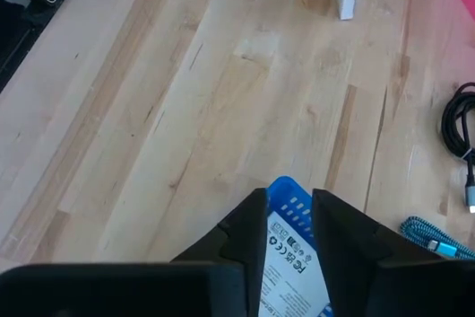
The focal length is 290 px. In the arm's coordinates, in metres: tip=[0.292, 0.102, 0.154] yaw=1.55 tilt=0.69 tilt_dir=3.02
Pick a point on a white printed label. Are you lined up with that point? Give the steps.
White printed label: at (290, 254)
Spot straight below the gripper: (265, 230)
Gap right in the image ≈ 0.020 m
Gap up in the image ≈ -0.021 m
Image right, in the arm's axes = (cos(yaw), sin(yaw)) = (cos(1.55), sin(1.55)) = (0.021, 1.000)
Image up, in the arm's axes = (-sin(yaw), cos(yaw)) = (-1.000, 0.021)
Move = gap right * image right + gap up * image up = 0.020 * (0.021, 1.000) + (-0.021) * (-1.000, 0.021) = (0.021, 0.020) m
New position = tip + move = (0.292, 0.102) + (0.021, 0.020) = (0.313, 0.122) m
Distance to move = sqrt(0.021^2 + 0.020^2) = 0.029 m
Lined up (within 0.02 m)? 0.029 >= 0.02, so no
